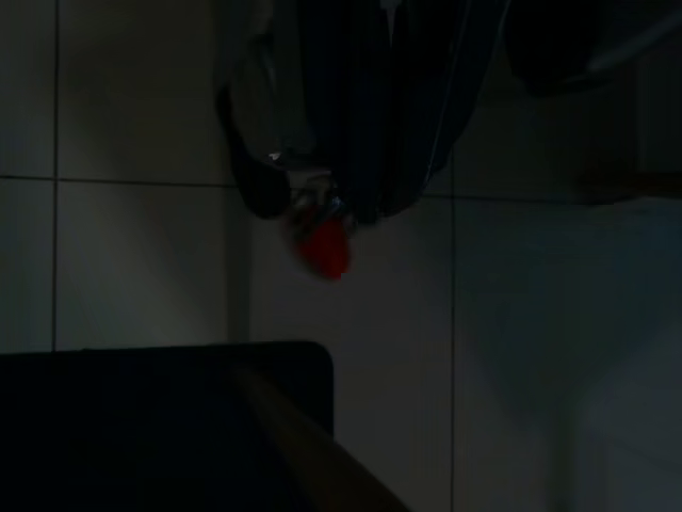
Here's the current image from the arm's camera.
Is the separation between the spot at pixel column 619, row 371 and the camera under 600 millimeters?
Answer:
No.
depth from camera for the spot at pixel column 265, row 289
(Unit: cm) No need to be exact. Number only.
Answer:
62
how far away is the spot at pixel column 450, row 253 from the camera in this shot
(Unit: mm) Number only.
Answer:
705
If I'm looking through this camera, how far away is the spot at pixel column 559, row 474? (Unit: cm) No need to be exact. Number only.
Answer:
78
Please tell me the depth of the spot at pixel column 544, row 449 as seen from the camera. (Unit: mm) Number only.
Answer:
771
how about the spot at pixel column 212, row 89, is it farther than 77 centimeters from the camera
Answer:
No.
